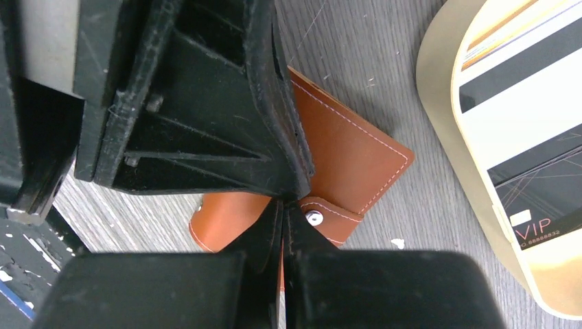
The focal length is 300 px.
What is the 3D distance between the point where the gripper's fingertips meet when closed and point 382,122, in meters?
0.068

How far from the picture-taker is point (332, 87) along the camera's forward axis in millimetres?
147

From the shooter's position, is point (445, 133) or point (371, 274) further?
point (445, 133)

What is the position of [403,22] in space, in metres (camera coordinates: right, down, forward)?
(0.053, -0.067, 0.135)

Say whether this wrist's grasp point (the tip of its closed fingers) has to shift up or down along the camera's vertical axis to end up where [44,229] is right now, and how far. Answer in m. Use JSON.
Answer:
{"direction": "down", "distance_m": 0.020}

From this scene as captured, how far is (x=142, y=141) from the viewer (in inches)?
3.21

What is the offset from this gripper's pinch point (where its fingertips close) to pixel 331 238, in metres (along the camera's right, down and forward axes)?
(0.026, 0.018, 0.002)

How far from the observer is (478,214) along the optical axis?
0.534 feet

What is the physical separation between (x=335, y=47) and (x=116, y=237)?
0.171 meters

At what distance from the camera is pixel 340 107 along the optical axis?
126 millimetres

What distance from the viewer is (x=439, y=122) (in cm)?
13.0

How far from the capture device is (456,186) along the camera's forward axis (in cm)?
17.3

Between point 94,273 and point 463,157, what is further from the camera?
point 463,157

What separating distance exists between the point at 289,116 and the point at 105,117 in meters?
0.056

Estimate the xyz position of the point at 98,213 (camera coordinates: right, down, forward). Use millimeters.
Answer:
(-114, 27, 177)

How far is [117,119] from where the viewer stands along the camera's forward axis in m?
0.063

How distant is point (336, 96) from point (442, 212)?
100mm

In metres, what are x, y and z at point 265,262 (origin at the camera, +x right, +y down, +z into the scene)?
(-0.005, 0.022, 0.070)

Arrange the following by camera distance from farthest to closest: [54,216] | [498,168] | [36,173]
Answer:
[54,216]
[498,168]
[36,173]

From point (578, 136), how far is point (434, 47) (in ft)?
0.323

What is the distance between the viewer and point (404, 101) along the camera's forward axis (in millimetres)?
150

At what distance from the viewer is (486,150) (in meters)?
0.144

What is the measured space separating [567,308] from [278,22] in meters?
0.215

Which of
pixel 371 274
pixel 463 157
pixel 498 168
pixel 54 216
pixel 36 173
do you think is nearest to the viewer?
pixel 371 274

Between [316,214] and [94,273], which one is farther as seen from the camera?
[316,214]

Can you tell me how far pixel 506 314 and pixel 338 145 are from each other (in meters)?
0.208

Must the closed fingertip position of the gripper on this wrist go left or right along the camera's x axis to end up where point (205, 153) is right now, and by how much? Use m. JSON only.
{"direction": "left", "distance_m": 0.023}
